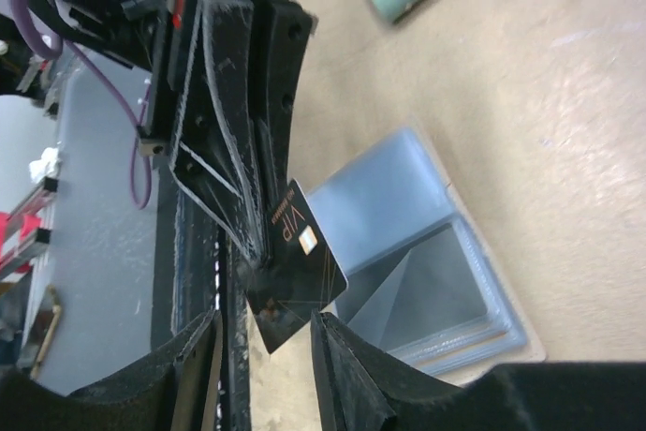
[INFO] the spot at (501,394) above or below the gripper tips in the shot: below
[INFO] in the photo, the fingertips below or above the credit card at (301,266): below
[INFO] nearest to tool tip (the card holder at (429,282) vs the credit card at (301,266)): the credit card
